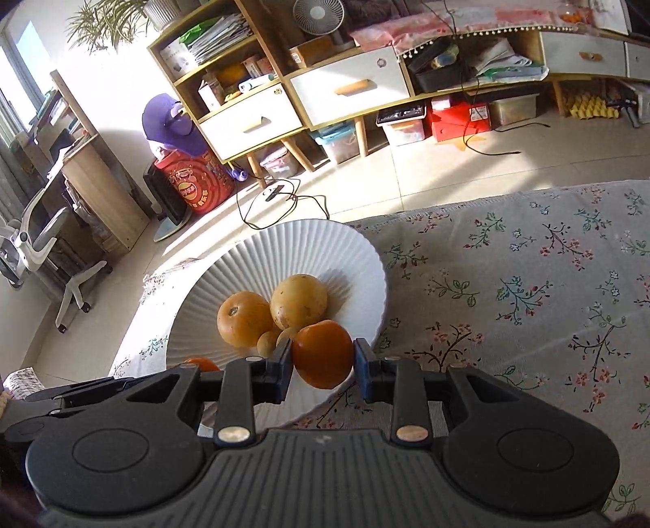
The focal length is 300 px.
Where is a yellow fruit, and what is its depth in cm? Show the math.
Pixel: (299, 301)
Endpoints: (270, 304), (327, 297)
Apparent span = sqrt((327 - 270)^2 + (304 - 297)^2) = 57 px
Real span ≈ 4.5 cm
Depth = focal length * real span / apparent span = 300 * 4.5 / 57 = 23.7 cm
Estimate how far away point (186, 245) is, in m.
1.211
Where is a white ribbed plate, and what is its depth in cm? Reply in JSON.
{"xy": [326, 250], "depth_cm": 27.2}
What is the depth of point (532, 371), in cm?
15.7
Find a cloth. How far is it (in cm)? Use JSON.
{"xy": [531, 288], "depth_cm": 19.3}
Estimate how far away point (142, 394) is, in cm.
6.7
